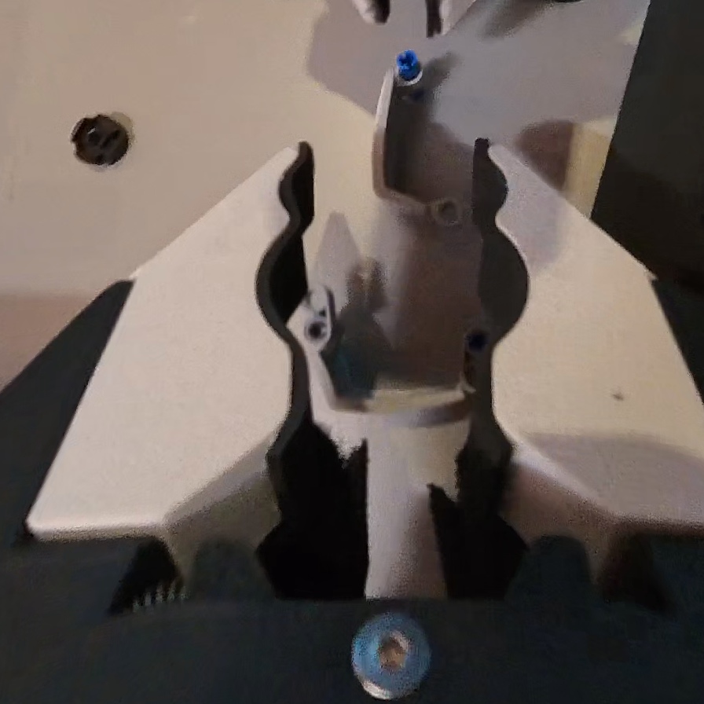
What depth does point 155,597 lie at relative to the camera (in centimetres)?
7.2

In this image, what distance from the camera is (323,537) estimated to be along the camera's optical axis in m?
0.187

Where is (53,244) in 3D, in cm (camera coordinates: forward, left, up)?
(19.8, 9.0, 3.5)

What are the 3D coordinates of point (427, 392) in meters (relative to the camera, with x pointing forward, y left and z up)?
(0.178, -0.022, -0.009)

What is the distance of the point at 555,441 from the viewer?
0.072 meters

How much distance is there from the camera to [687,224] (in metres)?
0.144

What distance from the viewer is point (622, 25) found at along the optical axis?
15.9 cm

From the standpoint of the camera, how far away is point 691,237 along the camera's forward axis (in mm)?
144

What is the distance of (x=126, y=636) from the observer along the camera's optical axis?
0.058 m

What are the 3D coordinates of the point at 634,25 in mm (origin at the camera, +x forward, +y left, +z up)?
(159, -81, 93)

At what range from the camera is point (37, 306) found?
0.200 metres

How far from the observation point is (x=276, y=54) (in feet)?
0.590
